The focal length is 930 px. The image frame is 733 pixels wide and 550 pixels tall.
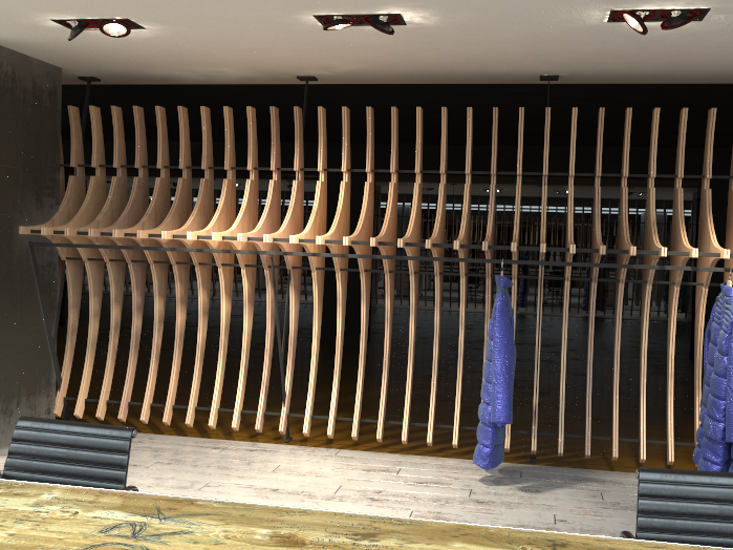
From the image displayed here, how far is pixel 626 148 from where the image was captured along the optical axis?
655 cm

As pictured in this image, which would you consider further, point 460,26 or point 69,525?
point 460,26

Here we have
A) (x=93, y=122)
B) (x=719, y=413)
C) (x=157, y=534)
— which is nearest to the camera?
(x=157, y=534)

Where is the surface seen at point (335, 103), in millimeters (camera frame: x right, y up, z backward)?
(-321, 1740, -9438)

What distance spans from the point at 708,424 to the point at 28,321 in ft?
15.5

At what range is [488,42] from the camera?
5.76m

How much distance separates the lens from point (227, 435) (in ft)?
23.6

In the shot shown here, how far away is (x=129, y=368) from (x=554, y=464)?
10.8 ft

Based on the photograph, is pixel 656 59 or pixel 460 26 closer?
pixel 460 26

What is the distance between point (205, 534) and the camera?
8.07ft

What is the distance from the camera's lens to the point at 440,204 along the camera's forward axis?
22.0 feet

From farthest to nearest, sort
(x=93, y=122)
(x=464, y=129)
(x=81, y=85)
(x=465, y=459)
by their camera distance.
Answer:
1. (x=464, y=129)
2. (x=81, y=85)
3. (x=93, y=122)
4. (x=465, y=459)

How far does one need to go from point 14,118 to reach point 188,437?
2641 mm

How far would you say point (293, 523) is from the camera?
2590 mm

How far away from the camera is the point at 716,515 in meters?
2.88

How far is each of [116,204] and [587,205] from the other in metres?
7.89

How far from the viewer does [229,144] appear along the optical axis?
23.2ft

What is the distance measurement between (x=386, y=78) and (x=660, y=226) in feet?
23.6

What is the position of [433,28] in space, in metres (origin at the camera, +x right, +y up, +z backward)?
(0.39, 1.43, -5.42)

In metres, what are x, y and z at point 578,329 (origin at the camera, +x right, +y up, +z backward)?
(3.01, -0.77, -13.35)

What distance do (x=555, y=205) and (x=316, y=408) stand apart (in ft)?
20.4

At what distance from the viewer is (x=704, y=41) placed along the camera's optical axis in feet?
18.3

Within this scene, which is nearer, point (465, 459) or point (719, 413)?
point (719, 413)
